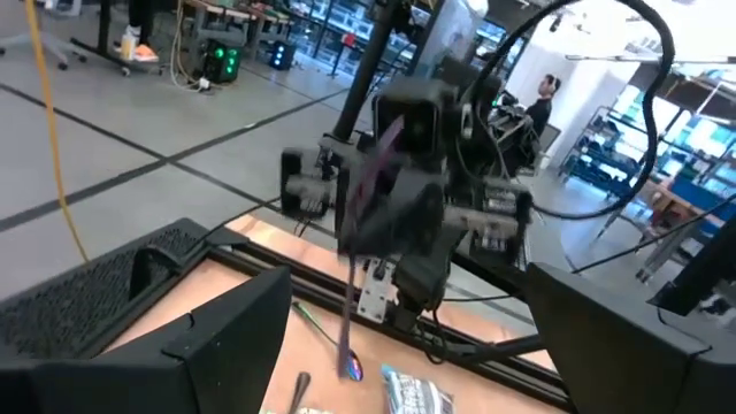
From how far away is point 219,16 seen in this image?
14.083 ft

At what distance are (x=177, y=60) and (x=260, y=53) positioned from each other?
4.766 feet

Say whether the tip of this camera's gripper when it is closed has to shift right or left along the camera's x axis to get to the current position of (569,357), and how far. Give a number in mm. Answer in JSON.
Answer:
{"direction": "right", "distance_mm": 36}

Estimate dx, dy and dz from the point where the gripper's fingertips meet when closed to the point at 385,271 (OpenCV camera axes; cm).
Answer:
(2.1, 11.0, 67.8)

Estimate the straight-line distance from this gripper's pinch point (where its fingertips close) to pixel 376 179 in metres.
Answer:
0.146

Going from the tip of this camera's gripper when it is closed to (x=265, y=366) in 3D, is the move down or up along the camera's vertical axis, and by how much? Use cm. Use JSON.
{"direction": "down", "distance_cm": 1.8}

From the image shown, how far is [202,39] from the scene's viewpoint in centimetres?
417.5

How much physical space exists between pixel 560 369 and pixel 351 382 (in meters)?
0.508

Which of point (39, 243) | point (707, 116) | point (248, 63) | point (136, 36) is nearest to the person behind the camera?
point (39, 243)

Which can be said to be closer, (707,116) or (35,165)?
(35,165)

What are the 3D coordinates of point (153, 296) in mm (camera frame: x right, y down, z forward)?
(-309, 121, 526)

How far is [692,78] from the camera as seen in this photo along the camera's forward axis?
13.405 feet

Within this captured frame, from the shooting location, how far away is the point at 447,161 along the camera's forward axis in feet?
0.895

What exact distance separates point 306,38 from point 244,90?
1.167m

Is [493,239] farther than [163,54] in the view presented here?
No

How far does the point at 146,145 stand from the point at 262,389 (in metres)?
3.029

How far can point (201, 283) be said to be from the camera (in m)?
0.594

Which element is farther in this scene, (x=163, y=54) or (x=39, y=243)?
(x=163, y=54)

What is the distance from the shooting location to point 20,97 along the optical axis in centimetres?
252.6

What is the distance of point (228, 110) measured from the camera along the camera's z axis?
3.863 meters

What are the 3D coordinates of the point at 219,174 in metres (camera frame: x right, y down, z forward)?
(-1.097, -0.265, 2.682)

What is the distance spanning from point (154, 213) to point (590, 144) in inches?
188.68

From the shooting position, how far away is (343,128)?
1.065 m

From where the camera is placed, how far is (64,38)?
3.569 metres

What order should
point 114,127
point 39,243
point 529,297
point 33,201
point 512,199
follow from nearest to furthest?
point 529,297 < point 512,199 < point 39,243 < point 33,201 < point 114,127

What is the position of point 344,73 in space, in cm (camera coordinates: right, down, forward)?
(-36.3, -187.8, 506.6)

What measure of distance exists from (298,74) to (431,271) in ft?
16.991
